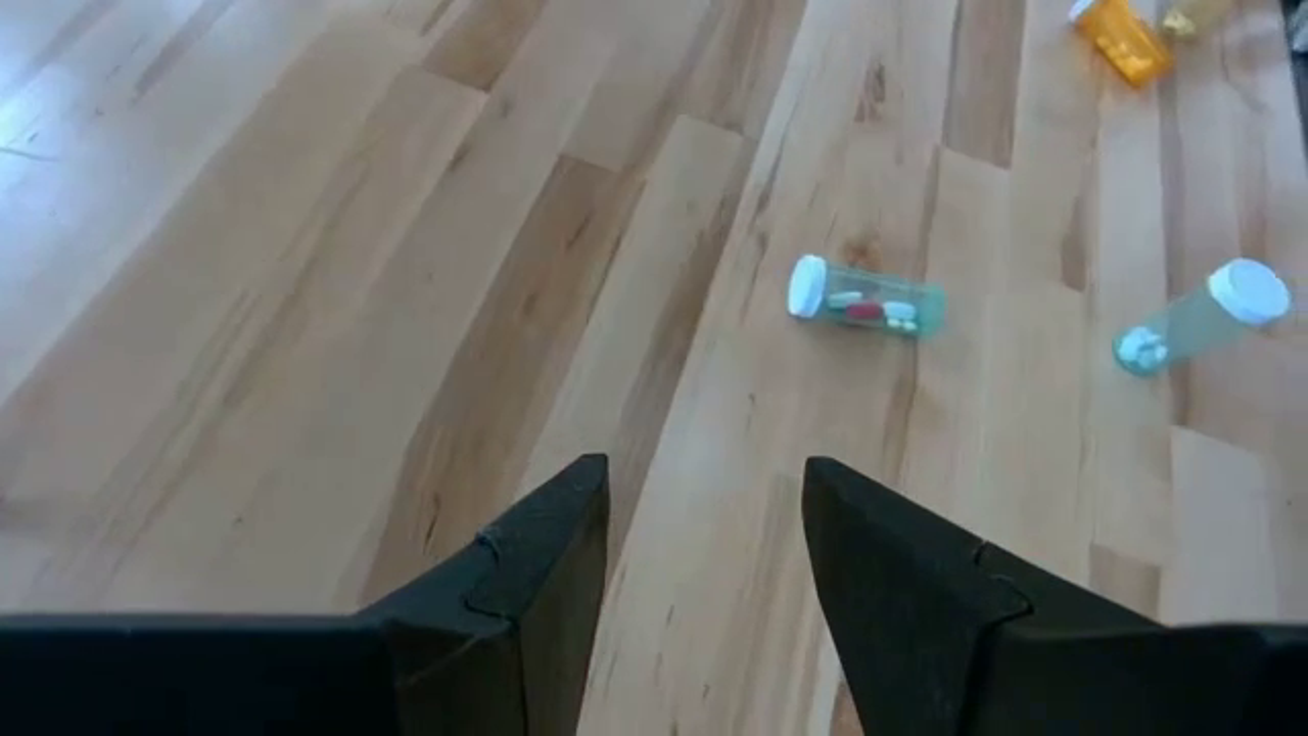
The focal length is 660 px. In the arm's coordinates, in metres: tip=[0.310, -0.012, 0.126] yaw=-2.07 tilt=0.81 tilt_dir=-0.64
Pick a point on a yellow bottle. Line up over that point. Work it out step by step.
Yellow bottle: pixel (1137, 58)
Where the gripper would land: (629, 600)
Gap right in the image ≈ 0.296 m
Gap up in the image ≈ 0.312 m
Image right, in the arm's axes = (cos(yaw), sin(yaw)) = (cos(-2.07), sin(-2.07)) = (-0.479, -0.878)
Image up, in the arm's axes = (-sin(yaw), cos(yaw)) = (0.878, -0.479)
Move = gap right × image right + gap up × image up = 0.296 × (-0.479, -0.878) + 0.312 × (0.878, -0.479) = (0.132, -0.409) m
Goal = tip + move = (0.310, -0.012) + (0.132, -0.409) = (0.442, -0.421) m
Length of the move = √(0.132² + (-0.409)²) = 0.430 m
Lined up before the move (within 0.02 m)? 0.430 ≥ 0.02, so no
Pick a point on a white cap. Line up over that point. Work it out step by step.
White cap: pixel (1247, 287)
Where the gripper would land: (629, 600)
Gap right in the image ≈ 0.219 m
Gap up in the image ≈ 0.104 m
Image right, in the arm's axes = (cos(yaw), sin(yaw)) = (cos(-2.07), sin(-2.07)) = (-0.479, -0.878)
Image up, in the arm's axes = (-sin(yaw), cos(yaw)) = (0.878, -0.479)
Move = gap right × image right + gap up × image up = 0.219 × (-0.479, -0.878) + 0.104 × (0.878, -0.479) = (-0.014, -0.242) m
Goal = tip + move = (0.310, -0.012) + (-0.014, -0.242) = (0.296, -0.254) m
Length of the move = √((-0.014)² + (-0.242)²) = 0.242 m
Lined up before the move (within 0.02 m)? 0.242 ≥ 0.02, so no
